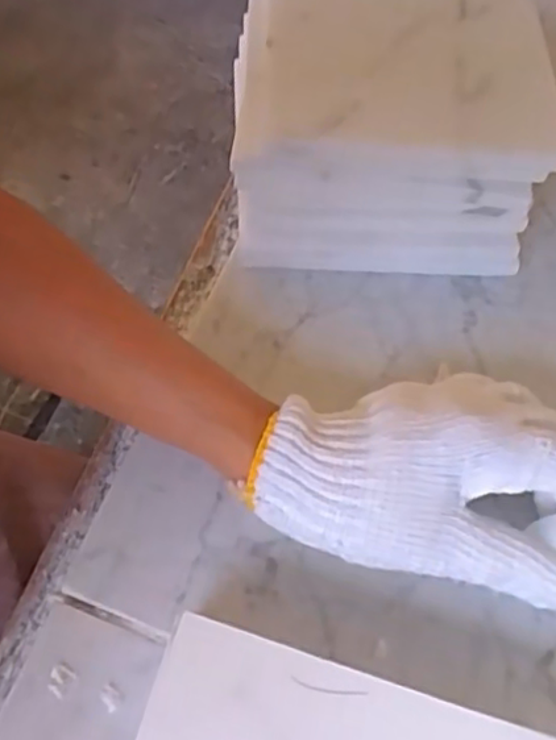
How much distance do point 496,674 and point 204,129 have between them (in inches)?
54.99

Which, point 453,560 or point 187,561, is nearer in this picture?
point 453,560

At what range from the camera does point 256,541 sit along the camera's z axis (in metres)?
0.341

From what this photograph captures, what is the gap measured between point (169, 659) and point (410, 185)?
9.64 inches

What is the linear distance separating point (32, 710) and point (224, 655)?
0.086 m

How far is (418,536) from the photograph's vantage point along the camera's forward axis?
0.978 ft

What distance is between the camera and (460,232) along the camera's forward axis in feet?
1.346

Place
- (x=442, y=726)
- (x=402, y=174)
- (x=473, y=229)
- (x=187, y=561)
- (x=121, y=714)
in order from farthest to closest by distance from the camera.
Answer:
(x=473, y=229) → (x=402, y=174) → (x=187, y=561) → (x=121, y=714) → (x=442, y=726)

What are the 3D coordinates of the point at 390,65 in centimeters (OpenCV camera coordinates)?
(5.9, -15.8, 38.8)

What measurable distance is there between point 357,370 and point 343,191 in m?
0.092

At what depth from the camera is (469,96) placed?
0.382 metres

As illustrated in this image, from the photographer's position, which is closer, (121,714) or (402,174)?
(121,714)

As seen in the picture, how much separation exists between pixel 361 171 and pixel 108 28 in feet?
5.246

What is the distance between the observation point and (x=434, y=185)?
0.378 metres

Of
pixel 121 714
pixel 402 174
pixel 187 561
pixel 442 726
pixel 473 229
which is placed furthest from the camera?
pixel 473 229

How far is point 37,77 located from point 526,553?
1.717 metres

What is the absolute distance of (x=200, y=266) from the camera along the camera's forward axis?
0.429 m

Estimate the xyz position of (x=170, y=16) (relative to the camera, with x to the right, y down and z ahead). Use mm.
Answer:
(-263, -868, 1807)

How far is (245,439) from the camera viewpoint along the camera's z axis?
30.7 cm

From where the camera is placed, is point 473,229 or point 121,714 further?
point 473,229

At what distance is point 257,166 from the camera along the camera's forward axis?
37.0cm

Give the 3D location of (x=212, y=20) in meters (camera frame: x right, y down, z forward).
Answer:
(-0.153, -0.821, 1.733)

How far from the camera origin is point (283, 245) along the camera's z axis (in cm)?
40.4
